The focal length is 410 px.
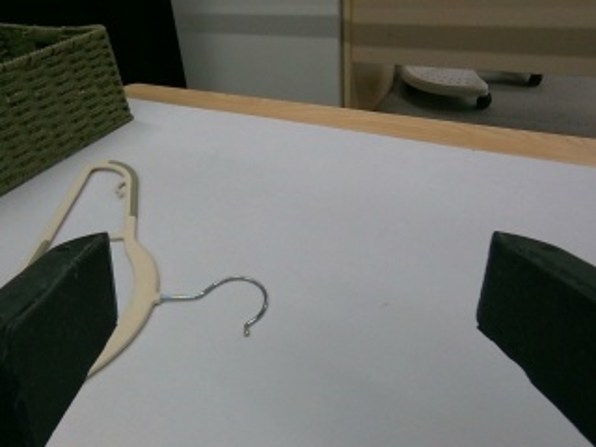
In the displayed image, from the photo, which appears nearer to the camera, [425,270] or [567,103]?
[425,270]

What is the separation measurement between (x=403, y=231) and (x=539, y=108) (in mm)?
1718

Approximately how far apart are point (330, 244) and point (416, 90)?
184.9cm

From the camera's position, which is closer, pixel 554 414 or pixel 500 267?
pixel 500 267

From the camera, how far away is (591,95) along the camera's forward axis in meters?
1.77

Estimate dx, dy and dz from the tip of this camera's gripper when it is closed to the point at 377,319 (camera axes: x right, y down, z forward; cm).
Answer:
(5.2, 5.2, 15.0)

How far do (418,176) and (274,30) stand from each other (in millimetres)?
1307

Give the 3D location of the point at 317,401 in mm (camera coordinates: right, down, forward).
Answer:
(10, 97, 222)

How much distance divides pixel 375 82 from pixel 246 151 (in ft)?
4.90

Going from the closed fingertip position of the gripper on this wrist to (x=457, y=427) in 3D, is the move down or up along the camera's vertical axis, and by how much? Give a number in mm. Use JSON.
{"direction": "down", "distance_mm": 94}

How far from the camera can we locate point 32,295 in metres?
0.06

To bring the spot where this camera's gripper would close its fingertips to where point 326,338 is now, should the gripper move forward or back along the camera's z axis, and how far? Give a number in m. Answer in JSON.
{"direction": "forward", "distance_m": 0.141}

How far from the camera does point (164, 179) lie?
0.41 m

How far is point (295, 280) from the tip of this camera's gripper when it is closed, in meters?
0.18

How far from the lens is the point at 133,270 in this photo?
0.31m

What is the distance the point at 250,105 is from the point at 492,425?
48.9 cm

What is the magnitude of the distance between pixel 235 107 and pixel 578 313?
1.806 ft

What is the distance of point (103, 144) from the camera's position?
487 mm

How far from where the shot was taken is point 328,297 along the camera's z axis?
27.9 cm

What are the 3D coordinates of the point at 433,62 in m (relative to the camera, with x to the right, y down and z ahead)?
(0.440, -0.531, 1.377)

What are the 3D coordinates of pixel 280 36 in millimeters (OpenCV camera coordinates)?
(-69, -693, 1493)

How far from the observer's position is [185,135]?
1.607 ft

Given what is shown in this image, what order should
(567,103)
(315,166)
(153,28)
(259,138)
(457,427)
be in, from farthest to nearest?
1. (567,103)
2. (153,28)
3. (259,138)
4. (315,166)
5. (457,427)

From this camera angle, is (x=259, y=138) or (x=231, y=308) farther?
(x=259, y=138)

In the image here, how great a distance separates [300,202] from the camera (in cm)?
36.6

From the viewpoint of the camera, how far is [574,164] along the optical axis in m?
0.38

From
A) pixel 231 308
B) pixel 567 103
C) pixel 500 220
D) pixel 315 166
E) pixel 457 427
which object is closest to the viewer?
pixel 457 427
